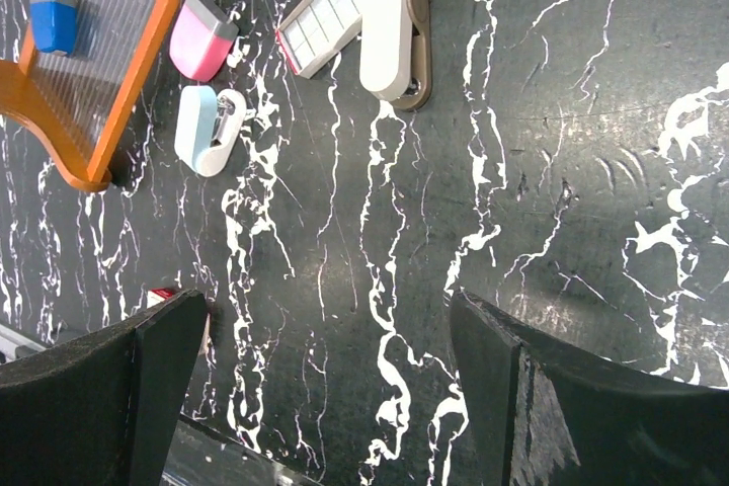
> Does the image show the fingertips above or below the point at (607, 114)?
below
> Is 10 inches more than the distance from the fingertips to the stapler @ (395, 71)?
yep
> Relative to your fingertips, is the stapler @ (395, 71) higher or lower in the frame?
higher
